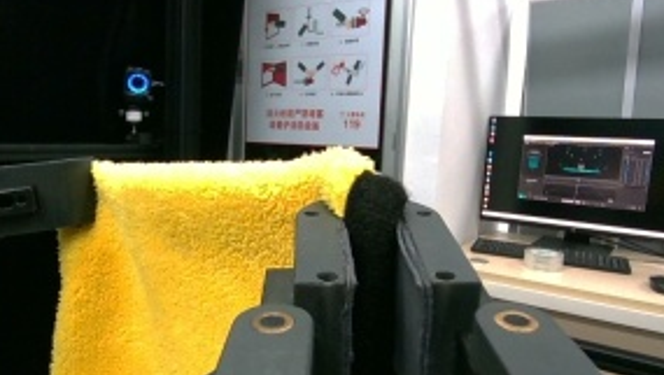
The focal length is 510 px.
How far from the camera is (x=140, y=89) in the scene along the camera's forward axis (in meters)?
1.47

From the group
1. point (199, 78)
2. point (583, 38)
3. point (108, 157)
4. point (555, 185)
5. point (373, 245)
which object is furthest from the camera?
point (583, 38)

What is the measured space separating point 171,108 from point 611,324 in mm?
1309

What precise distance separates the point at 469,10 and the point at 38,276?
4.922 feet

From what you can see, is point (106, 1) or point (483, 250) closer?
point (106, 1)

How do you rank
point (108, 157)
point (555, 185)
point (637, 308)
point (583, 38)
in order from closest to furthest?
point (637, 308) → point (108, 157) → point (555, 185) → point (583, 38)

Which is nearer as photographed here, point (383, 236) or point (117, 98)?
point (383, 236)

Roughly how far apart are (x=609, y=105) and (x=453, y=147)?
664 millimetres

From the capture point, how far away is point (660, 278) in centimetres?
126.6

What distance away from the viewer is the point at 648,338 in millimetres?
1160

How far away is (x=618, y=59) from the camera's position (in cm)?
173.9

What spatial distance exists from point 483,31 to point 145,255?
1.64m

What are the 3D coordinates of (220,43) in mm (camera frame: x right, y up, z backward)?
(-332, 426, -1506)

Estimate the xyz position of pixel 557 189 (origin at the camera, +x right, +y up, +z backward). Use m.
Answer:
(0.729, -0.009, -1.655)

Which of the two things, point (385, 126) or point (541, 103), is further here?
point (541, 103)

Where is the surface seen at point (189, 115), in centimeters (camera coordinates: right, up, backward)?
(-42.7, 21.6, -151.6)

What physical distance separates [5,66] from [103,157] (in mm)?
315

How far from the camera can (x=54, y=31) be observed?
130.1 cm

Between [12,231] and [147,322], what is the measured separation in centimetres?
5.6

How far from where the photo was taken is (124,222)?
7.02 inches

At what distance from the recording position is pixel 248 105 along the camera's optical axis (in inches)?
68.22

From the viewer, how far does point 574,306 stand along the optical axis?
1230mm

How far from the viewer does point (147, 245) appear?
0.17 meters
